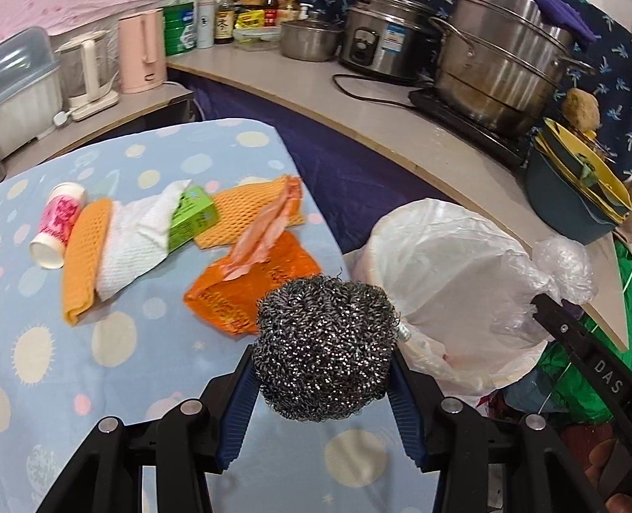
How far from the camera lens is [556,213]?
37.8 cm

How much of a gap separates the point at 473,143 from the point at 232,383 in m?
0.638

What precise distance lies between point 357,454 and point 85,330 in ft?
0.900

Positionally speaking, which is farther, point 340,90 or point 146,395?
point 340,90

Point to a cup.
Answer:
[57, 224]

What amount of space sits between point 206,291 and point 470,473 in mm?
234

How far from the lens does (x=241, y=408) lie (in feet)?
0.272

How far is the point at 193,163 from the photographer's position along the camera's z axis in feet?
1.249

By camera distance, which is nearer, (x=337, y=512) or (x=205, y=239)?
(x=337, y=512)

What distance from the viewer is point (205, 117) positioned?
80.0 centimetres

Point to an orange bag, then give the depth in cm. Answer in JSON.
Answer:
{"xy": [256, 287], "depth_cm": 26.6}

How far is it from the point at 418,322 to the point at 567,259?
1.282 feet

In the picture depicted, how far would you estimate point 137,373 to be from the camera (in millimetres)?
207

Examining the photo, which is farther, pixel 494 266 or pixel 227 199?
pixel 494 266

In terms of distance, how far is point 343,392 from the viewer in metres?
0.091

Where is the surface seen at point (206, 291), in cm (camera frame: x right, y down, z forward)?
(-9.3, 2.9, 24.0)

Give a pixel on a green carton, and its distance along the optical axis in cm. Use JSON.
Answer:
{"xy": [190, 216], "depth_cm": 27.6}

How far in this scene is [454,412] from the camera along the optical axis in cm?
6.6

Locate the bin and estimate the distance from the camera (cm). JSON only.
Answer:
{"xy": [440, 268], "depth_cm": 43.2}

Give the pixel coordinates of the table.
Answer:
[29, 393]

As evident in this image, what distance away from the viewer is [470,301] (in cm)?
42.7

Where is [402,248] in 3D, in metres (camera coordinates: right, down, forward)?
(0.116, -0.012, 0.390)
